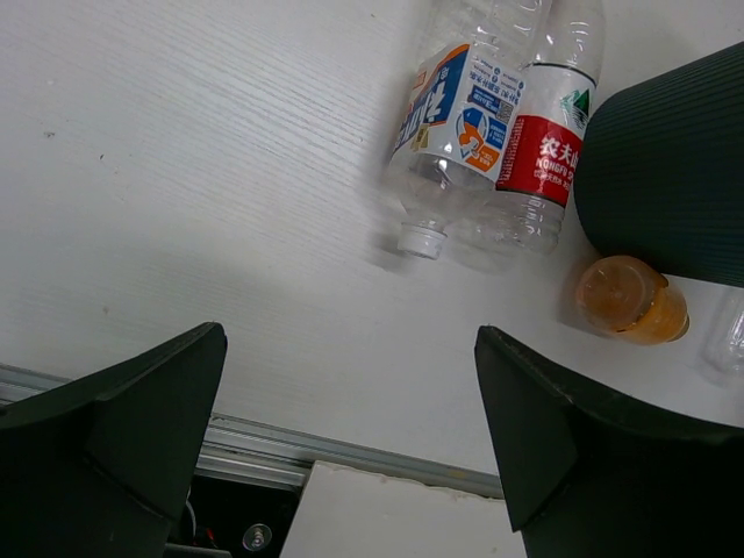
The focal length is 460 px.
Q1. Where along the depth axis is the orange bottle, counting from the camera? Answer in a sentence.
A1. From where the picture was taken, the orange bottle is about 34.9 centimetres away.

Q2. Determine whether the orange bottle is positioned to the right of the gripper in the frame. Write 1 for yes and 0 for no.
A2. 1

